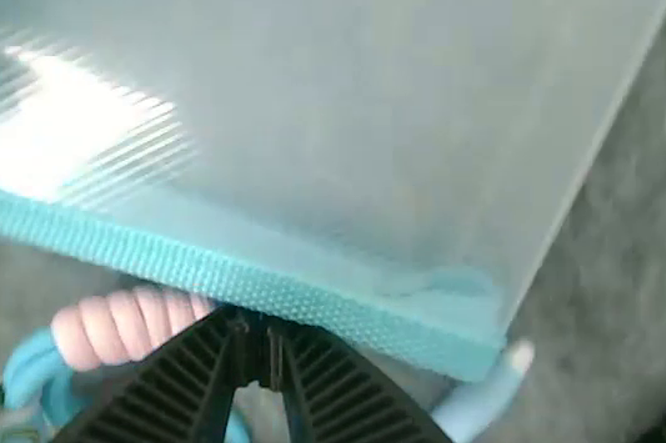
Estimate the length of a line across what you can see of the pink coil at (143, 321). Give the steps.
True size ≈ 3.3 cm
Edges: (55, 341), (213, 307)
Size in the image = √((213 − 55)² + (341 − 307)²) = 162 px
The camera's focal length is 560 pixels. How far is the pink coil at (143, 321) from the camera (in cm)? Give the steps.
Depth = focal length × true size / size in the image = 560 × 3.3 / 162 = 11.4 cm
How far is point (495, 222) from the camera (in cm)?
13.0
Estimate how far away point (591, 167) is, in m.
0.127
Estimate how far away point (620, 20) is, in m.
0.117
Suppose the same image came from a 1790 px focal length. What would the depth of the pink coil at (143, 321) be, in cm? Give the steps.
Depth = focal length × true size / size in the image = 1790 × 3.3 / 162 = 36.5 cm
